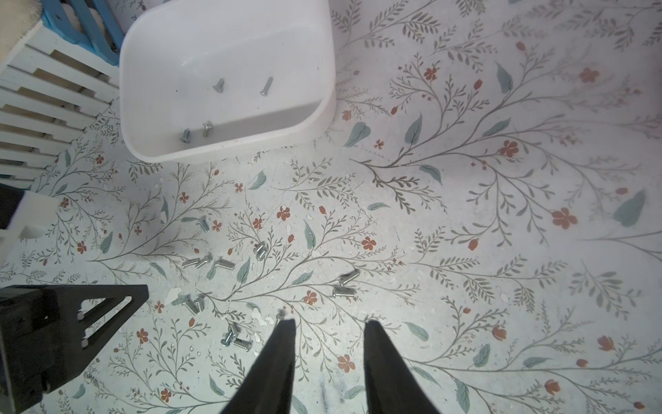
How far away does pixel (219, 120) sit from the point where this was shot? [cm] Maybe 30.5 centimeters.
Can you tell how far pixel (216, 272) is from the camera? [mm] Estimated at 297 millimeters.
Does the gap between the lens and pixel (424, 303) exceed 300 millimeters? no
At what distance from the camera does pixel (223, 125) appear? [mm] About 303 millimeters from the camera.
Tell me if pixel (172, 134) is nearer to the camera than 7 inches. no
